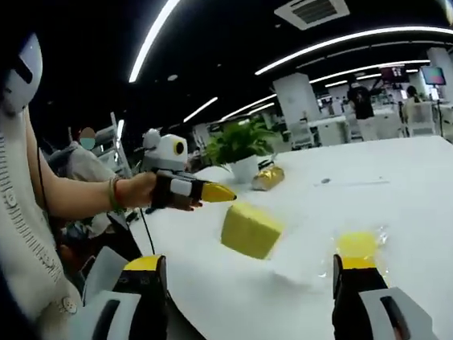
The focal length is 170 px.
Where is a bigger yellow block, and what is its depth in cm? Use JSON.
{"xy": [250, 229], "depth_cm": 23.6}
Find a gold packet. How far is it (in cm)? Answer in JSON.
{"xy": [268, 178], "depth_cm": 70.9}
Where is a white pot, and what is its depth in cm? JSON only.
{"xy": [244, 169], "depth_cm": 87.9}
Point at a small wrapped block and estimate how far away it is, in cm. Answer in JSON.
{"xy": [357, 243], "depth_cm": 23.3}
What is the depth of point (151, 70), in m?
2.52
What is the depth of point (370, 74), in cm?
367.6
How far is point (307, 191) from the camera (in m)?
0.57
